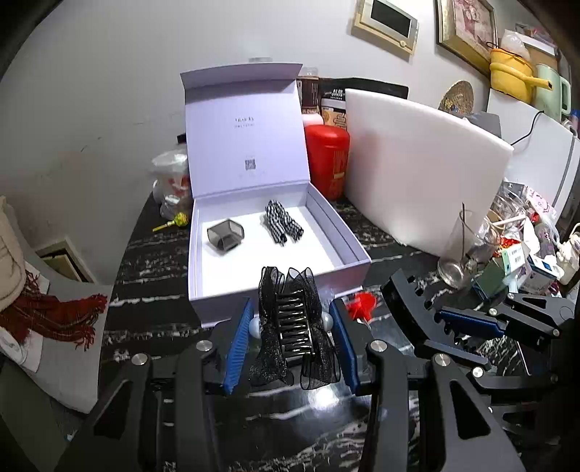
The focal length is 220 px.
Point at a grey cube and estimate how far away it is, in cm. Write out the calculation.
Location: (225, 234)
Edges: (210, 243), (243, 227)
Span in pixels = sqrt((243 - 210)^2 + (243 - 227)^2) = 37 px
True span: about 5.9 cm
Depth = focal length * true span / span in pixels = 220 * 5.9 / 37 = 35.1 cm
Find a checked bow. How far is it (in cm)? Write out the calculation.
Location: (283, 222)
Edges: (270, 232), (289, 215)
Span in pixels = sqrt((289 - 270)^2 + (232 - 215)^2) = 25 px
True span: about 4.5 cm
Depth = focal length * true span / span in pixels = 220 * 4.5 / 25 = 39.6 cm
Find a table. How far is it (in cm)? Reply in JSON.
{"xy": [152, 326], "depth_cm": 24.5}
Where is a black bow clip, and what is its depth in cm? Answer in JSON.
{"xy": [293, 325], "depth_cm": 10.1}
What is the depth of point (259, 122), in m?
0.368
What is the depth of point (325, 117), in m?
0.466
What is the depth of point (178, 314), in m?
0.264
